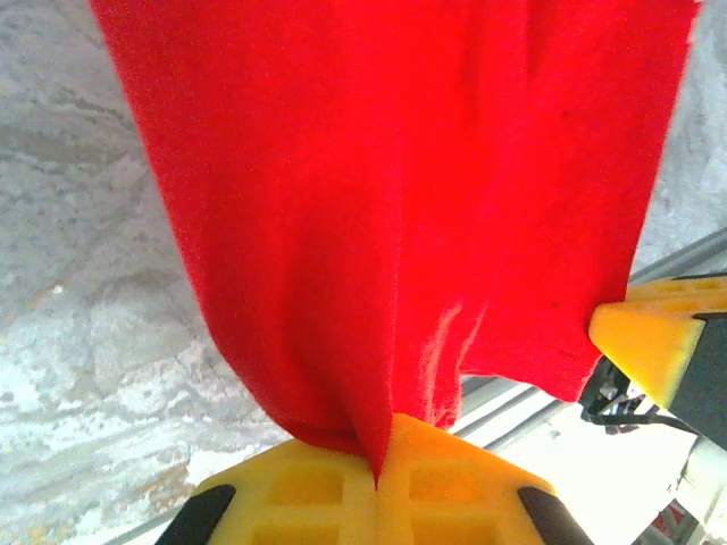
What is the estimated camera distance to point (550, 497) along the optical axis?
60 mm

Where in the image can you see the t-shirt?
[386, 193]

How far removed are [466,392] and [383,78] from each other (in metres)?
0.164

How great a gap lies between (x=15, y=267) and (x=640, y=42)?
0.192 metres

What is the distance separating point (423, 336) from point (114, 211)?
10.3cm

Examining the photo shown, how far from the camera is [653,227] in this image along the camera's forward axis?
0.896 ft

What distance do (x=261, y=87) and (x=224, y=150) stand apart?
0.61 inches

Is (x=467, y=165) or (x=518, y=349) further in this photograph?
(x=518, y=349)

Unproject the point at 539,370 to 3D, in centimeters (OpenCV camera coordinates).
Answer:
(7.3, 4.2, 19.1)

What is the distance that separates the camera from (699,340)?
0.470 ft

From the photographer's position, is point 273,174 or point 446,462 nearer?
point 446,462

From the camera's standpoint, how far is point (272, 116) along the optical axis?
97 mm

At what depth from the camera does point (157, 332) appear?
4.65 inches

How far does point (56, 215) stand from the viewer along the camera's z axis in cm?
9.4

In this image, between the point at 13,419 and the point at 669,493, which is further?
the point at 669,493

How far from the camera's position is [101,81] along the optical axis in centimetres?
8.9

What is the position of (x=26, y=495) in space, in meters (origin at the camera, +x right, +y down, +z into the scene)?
(-0.090, 0.059, 0.116)

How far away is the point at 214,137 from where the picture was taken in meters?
0.096
